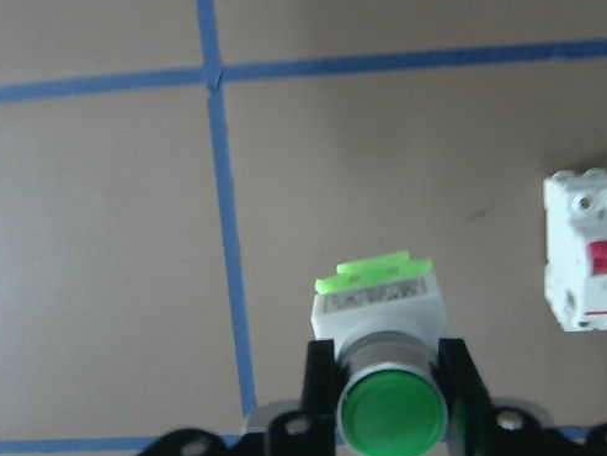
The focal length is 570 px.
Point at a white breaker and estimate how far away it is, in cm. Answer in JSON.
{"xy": [603, 250], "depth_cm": 27.5}
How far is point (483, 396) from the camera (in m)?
0.12
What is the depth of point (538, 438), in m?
0.11
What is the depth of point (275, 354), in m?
0.37
